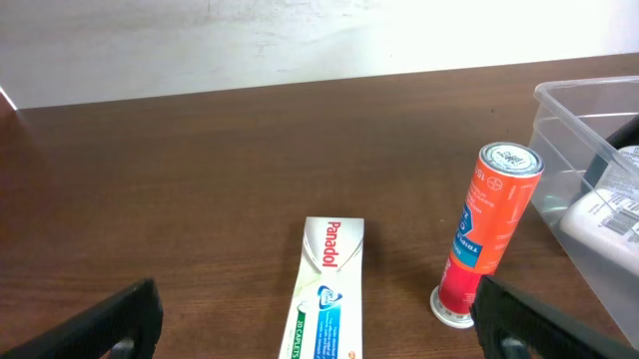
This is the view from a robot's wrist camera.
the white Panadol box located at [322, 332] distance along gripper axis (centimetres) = 7
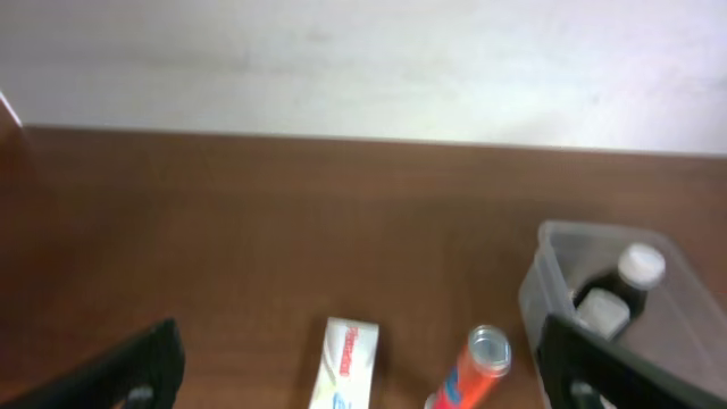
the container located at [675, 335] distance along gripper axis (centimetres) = 19
